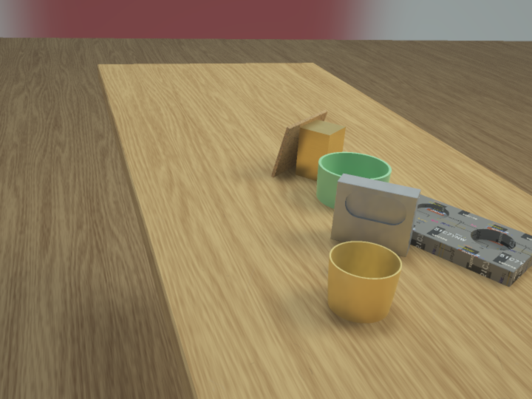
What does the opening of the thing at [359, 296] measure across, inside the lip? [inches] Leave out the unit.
2.3
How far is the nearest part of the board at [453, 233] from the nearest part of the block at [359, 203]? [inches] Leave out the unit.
0.3
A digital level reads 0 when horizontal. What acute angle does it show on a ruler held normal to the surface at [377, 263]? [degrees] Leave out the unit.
4
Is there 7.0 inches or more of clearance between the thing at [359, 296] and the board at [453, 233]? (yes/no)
no
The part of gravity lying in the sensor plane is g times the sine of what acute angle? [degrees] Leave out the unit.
65
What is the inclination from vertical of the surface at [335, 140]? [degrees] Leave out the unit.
0
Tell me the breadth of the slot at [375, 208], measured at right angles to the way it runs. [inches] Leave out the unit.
1.2
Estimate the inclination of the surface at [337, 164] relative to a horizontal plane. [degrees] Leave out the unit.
88
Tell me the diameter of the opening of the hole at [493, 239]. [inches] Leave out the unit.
1.8
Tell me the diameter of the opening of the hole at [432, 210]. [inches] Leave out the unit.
1.5
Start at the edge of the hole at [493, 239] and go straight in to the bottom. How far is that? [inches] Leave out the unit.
0.5
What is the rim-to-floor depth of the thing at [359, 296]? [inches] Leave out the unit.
1.8
